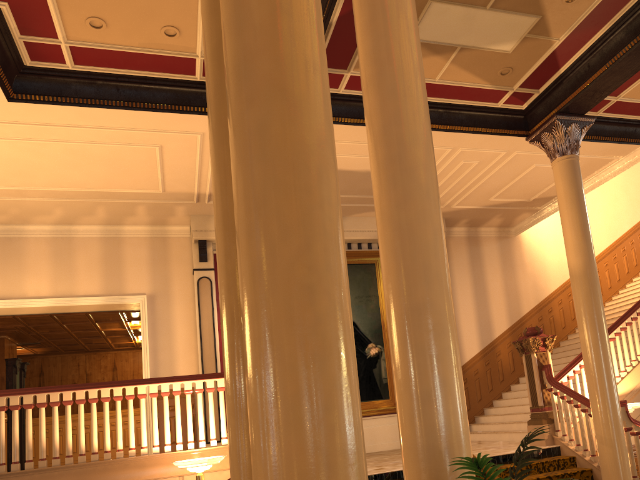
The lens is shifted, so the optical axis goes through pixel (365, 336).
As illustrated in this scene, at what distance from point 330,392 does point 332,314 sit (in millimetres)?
232

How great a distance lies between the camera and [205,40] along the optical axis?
2655mm

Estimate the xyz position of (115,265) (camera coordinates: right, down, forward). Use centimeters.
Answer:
(-465, -133, 1016)

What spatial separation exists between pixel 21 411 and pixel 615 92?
12.7 meters

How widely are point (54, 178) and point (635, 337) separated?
9.46m

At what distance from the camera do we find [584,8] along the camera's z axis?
224 inches

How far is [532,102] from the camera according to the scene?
736 cm

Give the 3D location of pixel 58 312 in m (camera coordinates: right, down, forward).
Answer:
(-5.70, -0.46, 10.17)

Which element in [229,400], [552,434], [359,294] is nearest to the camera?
[229,400]

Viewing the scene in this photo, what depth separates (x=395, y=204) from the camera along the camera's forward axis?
9.01 feet

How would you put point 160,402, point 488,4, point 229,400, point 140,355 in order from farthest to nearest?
point 140,355, point 160,402, point 488,4, point 229,400

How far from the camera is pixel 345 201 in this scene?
10327 mm

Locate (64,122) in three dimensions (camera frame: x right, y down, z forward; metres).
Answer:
(-3.79, -2.69, 6.82)

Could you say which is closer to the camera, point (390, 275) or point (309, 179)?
point (309, 179)

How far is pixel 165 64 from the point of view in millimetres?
5816

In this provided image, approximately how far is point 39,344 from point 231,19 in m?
13.1

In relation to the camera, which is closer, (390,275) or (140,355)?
(390,275)

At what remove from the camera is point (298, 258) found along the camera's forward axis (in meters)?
1.61

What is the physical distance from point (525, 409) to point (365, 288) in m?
4.06

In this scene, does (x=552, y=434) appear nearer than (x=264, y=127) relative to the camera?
No

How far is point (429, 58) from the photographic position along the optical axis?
6218 mm

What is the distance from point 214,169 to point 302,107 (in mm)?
991

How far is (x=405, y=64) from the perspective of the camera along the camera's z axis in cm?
284
